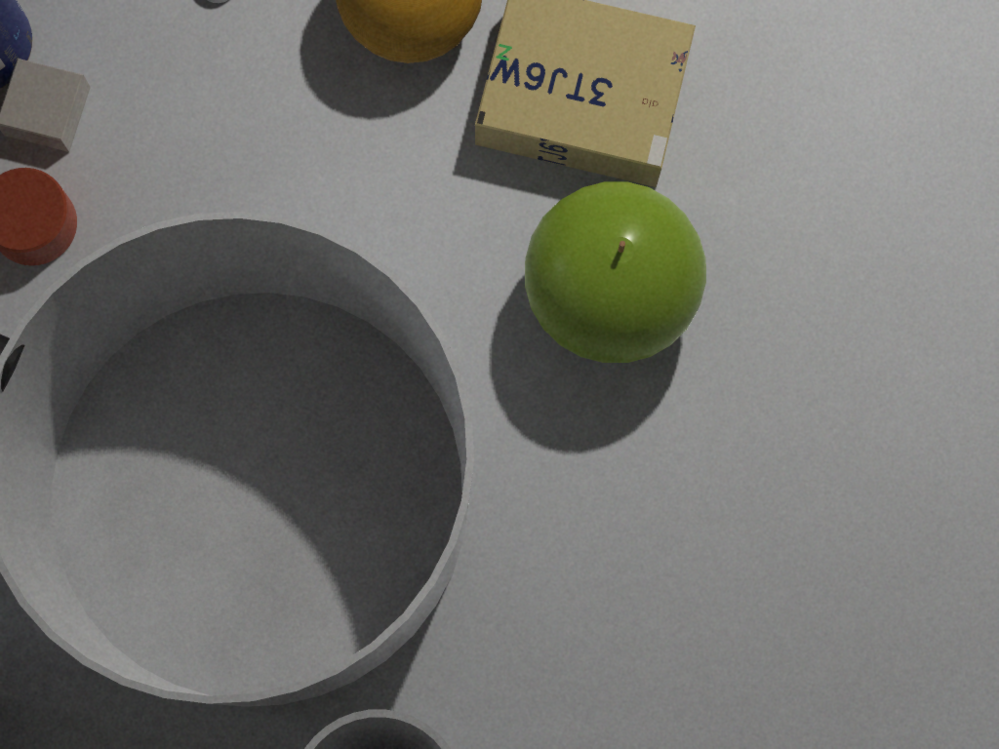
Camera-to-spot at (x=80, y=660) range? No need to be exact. Its depth is about 74 cm.
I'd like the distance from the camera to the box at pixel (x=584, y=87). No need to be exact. 89 cm, roughly.
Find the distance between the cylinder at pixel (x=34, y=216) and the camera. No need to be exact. Estimated at 88 cm.
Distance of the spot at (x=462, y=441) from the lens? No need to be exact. 81 cm, roughly.
